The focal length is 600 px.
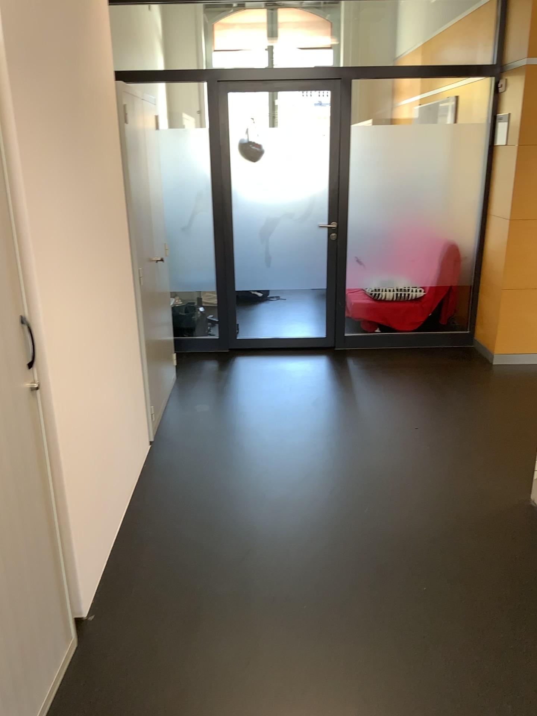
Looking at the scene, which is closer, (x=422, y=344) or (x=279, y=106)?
(x=279, y=106)

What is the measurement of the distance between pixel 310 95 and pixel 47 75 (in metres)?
2.95

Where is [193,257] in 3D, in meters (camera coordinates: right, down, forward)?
(-0.60, -0.74, 4.78)

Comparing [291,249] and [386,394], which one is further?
[291,249]

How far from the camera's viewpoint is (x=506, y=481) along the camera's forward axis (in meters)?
2.94

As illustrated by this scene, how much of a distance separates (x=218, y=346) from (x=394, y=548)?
105 inches

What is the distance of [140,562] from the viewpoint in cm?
240

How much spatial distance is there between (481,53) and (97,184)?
10.7ft

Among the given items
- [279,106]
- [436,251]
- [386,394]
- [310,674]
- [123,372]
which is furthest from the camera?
[436,251]

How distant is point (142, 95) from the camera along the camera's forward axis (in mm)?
3719

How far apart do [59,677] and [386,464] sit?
1.84 metres

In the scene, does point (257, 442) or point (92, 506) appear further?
point (257, 442)

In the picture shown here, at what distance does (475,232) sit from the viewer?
15.3ft

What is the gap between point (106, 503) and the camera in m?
2.47

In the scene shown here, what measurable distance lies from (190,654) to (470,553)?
118cm

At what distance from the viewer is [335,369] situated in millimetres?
4480

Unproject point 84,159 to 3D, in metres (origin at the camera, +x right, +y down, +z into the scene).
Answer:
(-0.70, -0.73, 2.28)

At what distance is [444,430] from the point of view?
3.49 meters

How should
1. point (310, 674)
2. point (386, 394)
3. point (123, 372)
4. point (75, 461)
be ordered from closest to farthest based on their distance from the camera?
point (310, 674), point (75, 461), point (123, 372), point (386, 394)

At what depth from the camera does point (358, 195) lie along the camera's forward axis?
4.64 meters

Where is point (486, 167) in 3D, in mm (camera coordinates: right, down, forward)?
(1639, -1363, 4457)

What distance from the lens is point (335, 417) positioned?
3.69 metres

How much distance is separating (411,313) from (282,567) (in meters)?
2.95
